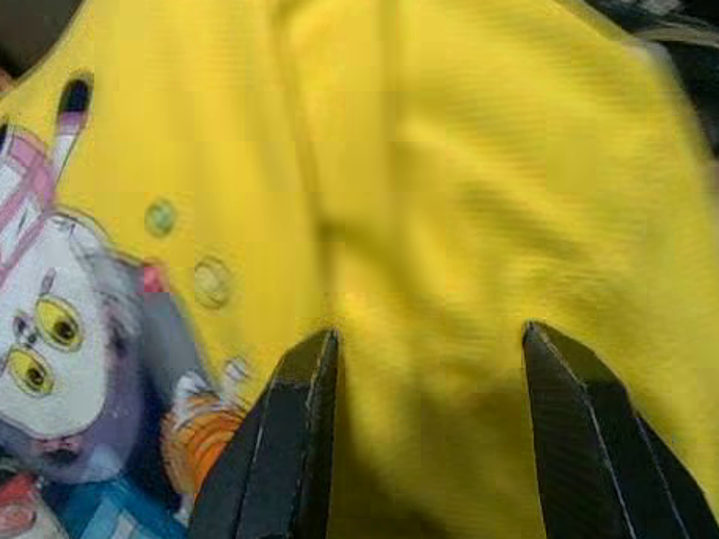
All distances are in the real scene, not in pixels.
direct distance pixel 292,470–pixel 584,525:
3.8 centimeters
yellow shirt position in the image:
471,173
